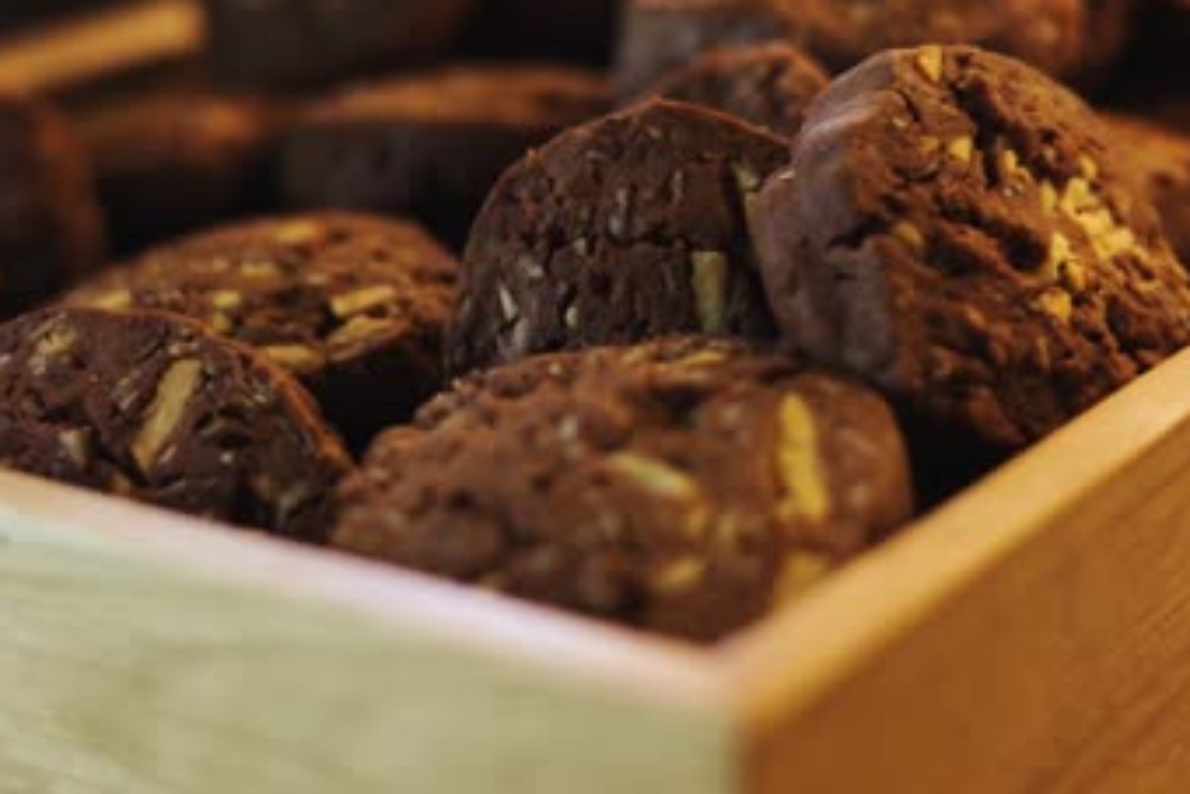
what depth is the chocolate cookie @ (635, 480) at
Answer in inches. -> Relative to the camera, the chocolate cookie @ (635, 480) sits at a depth of 12.3 in.
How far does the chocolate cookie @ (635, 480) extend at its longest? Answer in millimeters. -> Judging from the image, the chocolate cookie @ (635, 480) is about 53 mm long.
